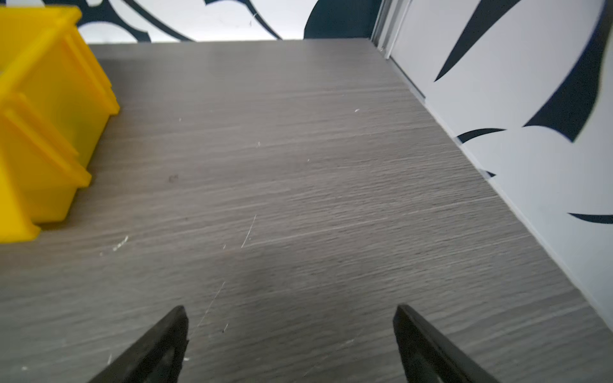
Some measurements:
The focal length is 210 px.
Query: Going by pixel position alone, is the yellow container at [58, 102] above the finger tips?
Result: Yes.
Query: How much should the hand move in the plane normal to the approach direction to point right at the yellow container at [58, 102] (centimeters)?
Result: Left: 17.7 cm, then up: 7.2 cm.
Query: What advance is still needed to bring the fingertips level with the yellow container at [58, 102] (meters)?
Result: 0.115 m.
